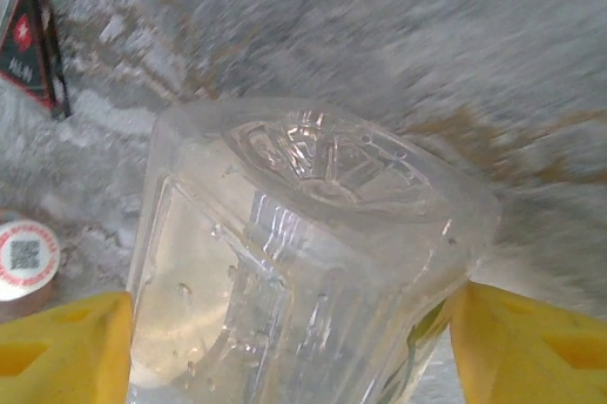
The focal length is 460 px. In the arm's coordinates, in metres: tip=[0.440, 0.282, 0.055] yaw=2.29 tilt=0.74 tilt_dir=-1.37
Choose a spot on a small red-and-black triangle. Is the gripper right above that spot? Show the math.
Small red-and-black triangle: at (26, 59)
Going straight down, the gripper lands at: (377, 261)
Offset right in the image ≈ -0.166 m
Offset up in the image ≈ 0.063 m
Image right, in the arm's axes = (cos(yaw), sin(yaw)) = (cos(2.29), sin(2.29)) = (-0.659, 0.752)
Image up, in the arm's axes = (-sin(yaw), cos(yaw)) = (-0.752, -0.659)
Move = offset right * image right + offset up * image up = -0.166 * (-0.659, 0.752) + 0.063 * (-0.752, -0.659) = (0.062, -0.166) m
Goal = tip + move = (0.440, 0.282) + (0.062, -0.166) = (0.502, 0.116) m
Length of the move = sqrt(0.062^2 + (-0.166)^2) = 0.177 m
Lined up (within 0.02 m)? 0.177 >= 0.02, so no
